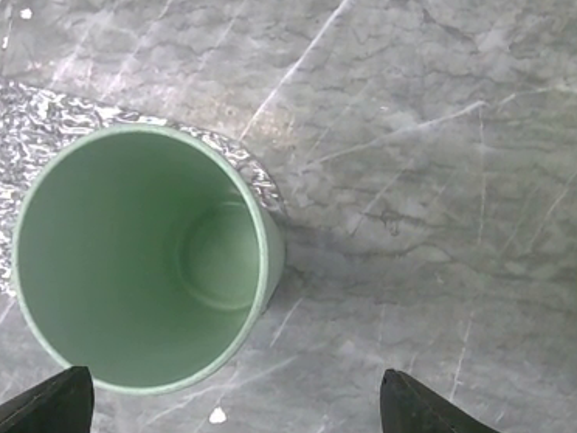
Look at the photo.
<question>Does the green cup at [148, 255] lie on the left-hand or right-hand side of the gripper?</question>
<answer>The answer is left.</answer>
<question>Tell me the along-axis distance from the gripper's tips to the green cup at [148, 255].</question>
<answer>The green cup at [148, 255] is 0.121 m ahead.</answer>
